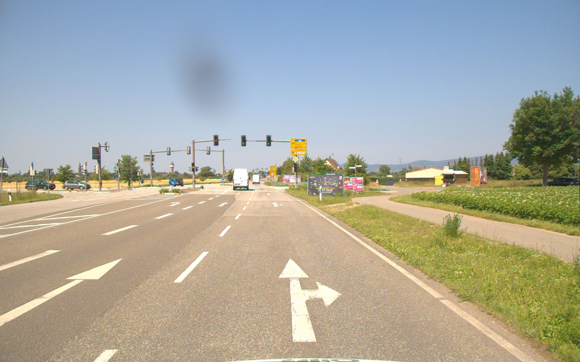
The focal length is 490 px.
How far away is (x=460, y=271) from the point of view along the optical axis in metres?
7.36

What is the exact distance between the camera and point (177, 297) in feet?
20.5

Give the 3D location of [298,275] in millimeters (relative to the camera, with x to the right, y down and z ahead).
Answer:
(67, 1493, 7832)

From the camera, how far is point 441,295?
650 centimetres

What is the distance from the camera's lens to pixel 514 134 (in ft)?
191

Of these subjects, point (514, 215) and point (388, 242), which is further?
point (514, 215)

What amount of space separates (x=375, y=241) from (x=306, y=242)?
67.8 inches

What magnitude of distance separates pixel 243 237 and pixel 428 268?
19.9ft

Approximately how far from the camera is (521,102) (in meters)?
59.9

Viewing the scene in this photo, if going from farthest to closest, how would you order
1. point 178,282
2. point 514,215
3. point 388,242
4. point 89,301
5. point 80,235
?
point 514,215, point 80,235, point 388,242, point 178,282, point 89,301

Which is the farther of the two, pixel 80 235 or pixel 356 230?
pixel 356 230

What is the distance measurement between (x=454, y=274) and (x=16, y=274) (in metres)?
6.90

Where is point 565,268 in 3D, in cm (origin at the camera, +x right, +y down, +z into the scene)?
(439, 140, 790)

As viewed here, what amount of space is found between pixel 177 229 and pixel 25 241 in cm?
435

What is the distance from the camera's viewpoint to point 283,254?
10151 millimetres

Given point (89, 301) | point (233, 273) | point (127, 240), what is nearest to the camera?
point (89, 301)

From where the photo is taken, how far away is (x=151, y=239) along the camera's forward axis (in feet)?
40.4

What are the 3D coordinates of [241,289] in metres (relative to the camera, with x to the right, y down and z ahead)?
(-0.74, 1.50, 6.84)

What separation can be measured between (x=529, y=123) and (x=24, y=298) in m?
60.1

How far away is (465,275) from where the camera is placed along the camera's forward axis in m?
7.40

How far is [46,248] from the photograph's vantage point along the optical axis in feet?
35.4

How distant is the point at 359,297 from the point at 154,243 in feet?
22.0

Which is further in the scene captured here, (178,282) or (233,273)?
(233,273)
